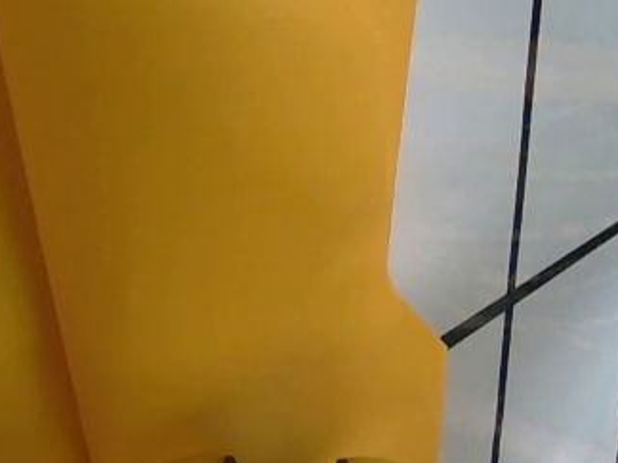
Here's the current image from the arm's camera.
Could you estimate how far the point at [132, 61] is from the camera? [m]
0.068 meters
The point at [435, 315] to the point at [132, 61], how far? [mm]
85 millimeters
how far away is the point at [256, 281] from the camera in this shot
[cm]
8.7 centimeters
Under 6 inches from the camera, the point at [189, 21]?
Yes
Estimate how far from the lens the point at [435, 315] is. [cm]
13.7 centimeters
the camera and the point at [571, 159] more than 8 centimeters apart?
Yes
